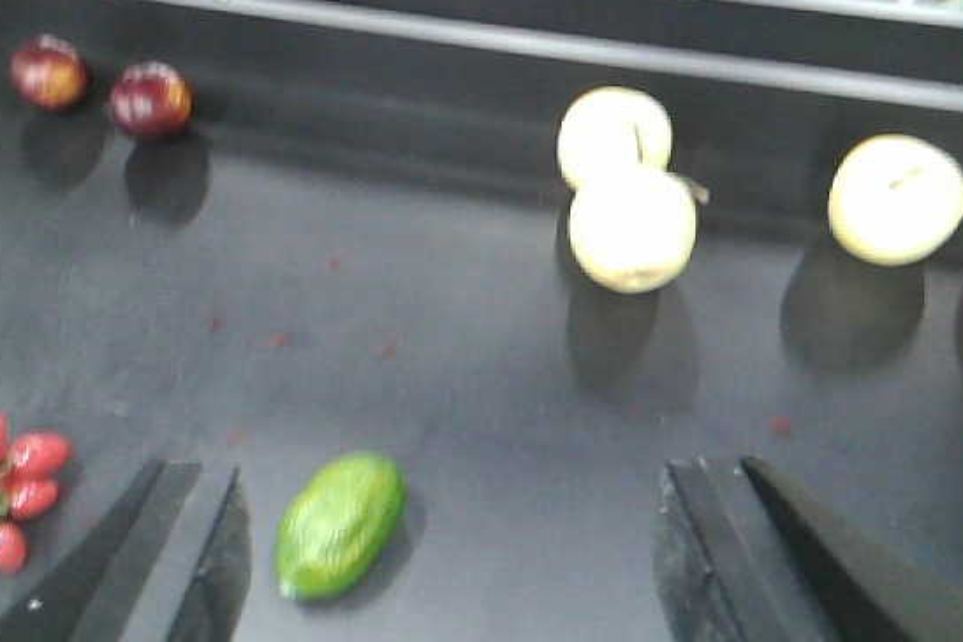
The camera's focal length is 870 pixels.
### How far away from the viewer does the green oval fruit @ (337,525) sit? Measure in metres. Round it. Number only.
0.44

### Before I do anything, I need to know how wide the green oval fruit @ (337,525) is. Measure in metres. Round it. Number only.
0.05

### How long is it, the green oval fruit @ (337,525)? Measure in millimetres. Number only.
83

